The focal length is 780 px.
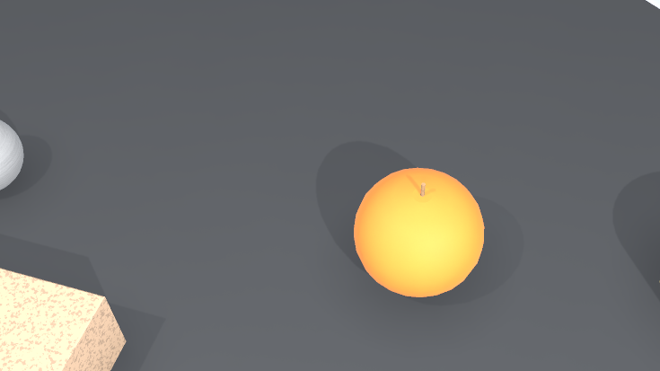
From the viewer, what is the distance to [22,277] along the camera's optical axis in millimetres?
468

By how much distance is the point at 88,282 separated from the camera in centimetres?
53.1

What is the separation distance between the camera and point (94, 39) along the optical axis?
27.20 inches

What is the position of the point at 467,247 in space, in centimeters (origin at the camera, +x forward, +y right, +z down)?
(47.0, 8.3, 3.8)

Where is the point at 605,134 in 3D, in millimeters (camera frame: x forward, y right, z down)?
(603, 216, -40)

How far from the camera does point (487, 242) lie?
21.32 inches

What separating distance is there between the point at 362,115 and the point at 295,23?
0.129 m

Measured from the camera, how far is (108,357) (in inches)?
18.95

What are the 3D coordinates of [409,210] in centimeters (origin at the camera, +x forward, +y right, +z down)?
(46.7, 4.7, 1.5)

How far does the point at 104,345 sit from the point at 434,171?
0.228 m

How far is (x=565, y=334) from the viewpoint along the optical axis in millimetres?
495

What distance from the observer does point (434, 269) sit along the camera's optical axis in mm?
466

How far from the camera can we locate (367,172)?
1.919 feet

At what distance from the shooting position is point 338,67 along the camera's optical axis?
2.164 feet
